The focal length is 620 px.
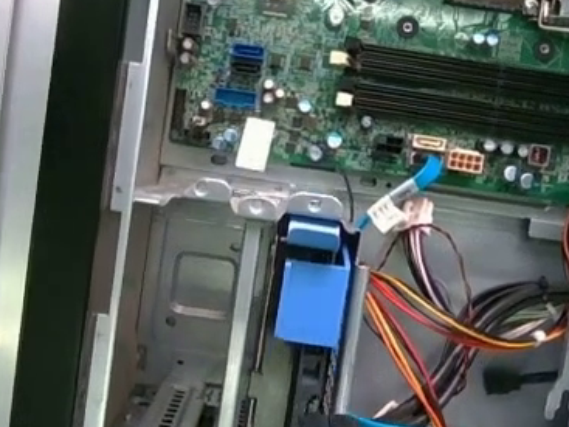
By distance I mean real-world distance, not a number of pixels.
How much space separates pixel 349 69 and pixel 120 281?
18.8 centimetres

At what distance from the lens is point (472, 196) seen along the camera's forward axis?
1.128 ft

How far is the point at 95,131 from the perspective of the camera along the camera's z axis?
17.7 centimetres

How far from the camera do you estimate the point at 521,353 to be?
0.354 m

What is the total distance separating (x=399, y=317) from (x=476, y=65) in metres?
0.142

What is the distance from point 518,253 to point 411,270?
0.232 feet

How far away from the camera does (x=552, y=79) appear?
32.3 cm

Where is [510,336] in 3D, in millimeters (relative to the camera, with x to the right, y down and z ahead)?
(112, 61, 304)

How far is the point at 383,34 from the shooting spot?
0.327 metres

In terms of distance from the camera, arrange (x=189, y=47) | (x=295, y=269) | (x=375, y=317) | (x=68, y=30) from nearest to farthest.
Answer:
1. (x=68, y=30)
2. (x=295, y=269)
3. (x=375, y=317)
4. (x=189, y=47)

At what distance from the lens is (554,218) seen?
0.341 m

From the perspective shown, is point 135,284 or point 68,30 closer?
point 68,30

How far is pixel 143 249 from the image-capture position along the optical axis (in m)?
0.335

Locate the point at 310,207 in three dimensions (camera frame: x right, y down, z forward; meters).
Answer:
(0.008, -0.002, 0.193)

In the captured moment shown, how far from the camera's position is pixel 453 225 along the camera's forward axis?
345 mm

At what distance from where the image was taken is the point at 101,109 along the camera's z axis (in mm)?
176

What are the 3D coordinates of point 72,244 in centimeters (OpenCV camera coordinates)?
(-6.2, 0.9, 17.9)

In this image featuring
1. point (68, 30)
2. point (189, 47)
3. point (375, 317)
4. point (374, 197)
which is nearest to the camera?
point (68, 30)

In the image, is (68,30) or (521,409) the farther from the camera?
(521,409)

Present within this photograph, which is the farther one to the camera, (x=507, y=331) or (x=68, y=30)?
(x=507, y=331)

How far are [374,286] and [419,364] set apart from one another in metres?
0.047

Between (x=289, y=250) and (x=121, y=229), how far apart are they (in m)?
0.052

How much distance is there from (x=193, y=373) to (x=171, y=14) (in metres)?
0.197
